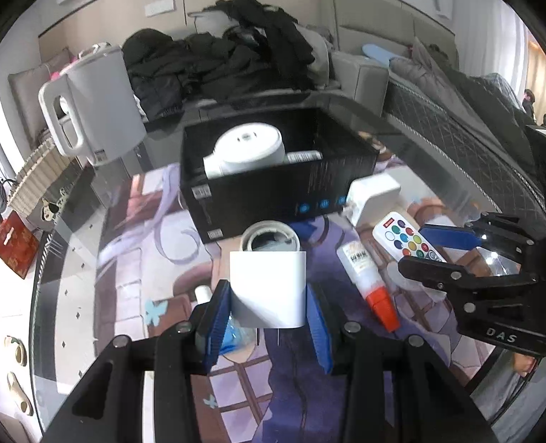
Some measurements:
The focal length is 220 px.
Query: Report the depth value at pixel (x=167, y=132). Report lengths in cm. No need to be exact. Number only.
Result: 39
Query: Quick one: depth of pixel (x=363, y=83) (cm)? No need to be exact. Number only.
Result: 75
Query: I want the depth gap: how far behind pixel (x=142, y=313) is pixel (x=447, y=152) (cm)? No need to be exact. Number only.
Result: 56
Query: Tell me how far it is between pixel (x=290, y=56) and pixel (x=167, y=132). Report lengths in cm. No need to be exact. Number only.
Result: 61
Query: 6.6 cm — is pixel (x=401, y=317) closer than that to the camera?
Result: no
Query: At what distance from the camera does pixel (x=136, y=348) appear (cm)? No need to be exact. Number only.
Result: 6
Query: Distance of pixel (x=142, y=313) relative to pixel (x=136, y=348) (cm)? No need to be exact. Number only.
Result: 12
